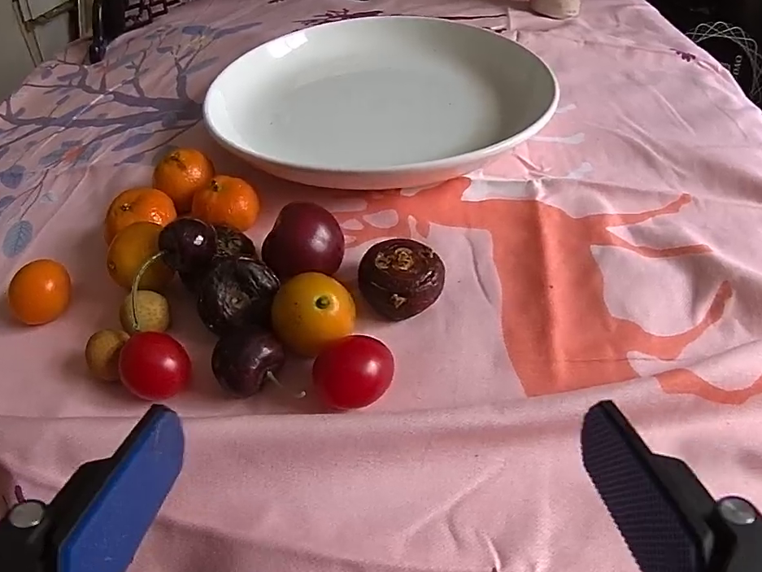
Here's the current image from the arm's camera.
Shifting my gaze from the orange located at [41, 285] to the dark wrinkled fruit located at [402, 274] in this shot, do my eyes move left or right?
A: right
B: left
A
A curtain drawn across the picture starting from the left side would cover which first, the orange located at [41, 285] or the small red tomato located at [352, 369]?
A: the small red tomato
B: the orange
B
